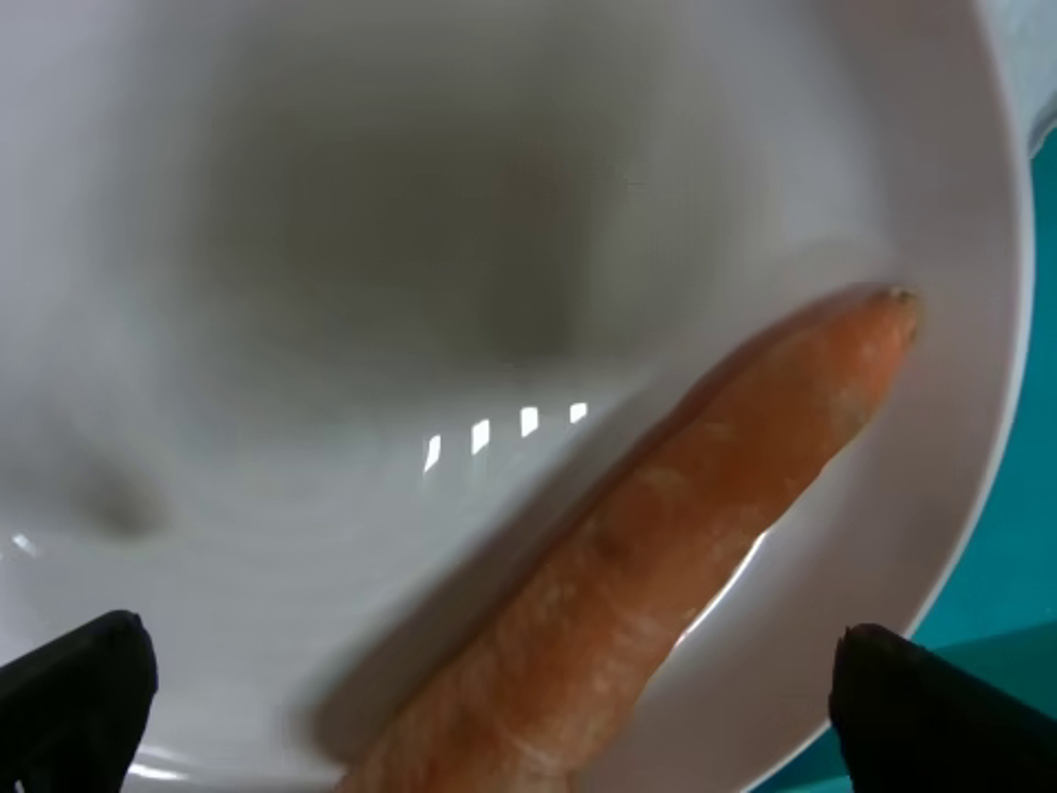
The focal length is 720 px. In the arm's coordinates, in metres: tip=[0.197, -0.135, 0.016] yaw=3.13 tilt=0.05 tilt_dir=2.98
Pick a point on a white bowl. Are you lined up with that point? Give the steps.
White bowl: at (225, 250)
Going straight down, the gripper lands at: (484, 544)
Error right in the image ~ -0.034 m
Error up in the image ~ 0.049 m
Image right, in the arm's axes = (cos(yaw), sin(yaw)) = (cos(3.13), sin(3.13)) = (-1.000, 0.012)
Image up, in the arm's axes = (-sin(yaw), cos(yaw)) = (-0.012, -1.000)
Move = error right * image right + error up * image up = -0.034 * (-1.000, 0.012) + 0.049 * (-0.012, -1.000) = (0.033, -0.049) m
Goal = tip + move = (0.197, -0.135) + (0.033, -0.049) = (0.230, -0.184) m
Length of the move = sqrt(0.033**2 + (-0.049)**2) = 0.059 m
Lined up (within 0.02 m)? 0.059 >= 0.02, so no
